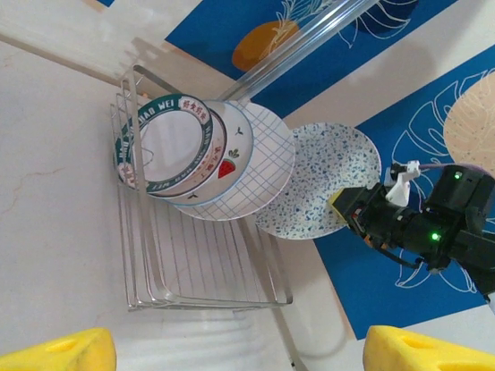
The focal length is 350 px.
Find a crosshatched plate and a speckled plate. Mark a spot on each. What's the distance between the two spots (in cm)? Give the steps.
Crosshatched plate: pixel (265, 178), depth ≈ 60.9 cm
Speckled plate: pixel (337, 156), depth ≈ 60.0 cm
Difference across the image ≈ 12.7 cm
Depth difference = 60.9 - 60.0 = 0.9 cm
Distance = √(difference across the image² + depth difference²) = √(12.7² + 0.9²) = 12.7 cm
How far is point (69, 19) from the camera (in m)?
0.554
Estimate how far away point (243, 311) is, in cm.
69.2
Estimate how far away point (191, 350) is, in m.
0.547
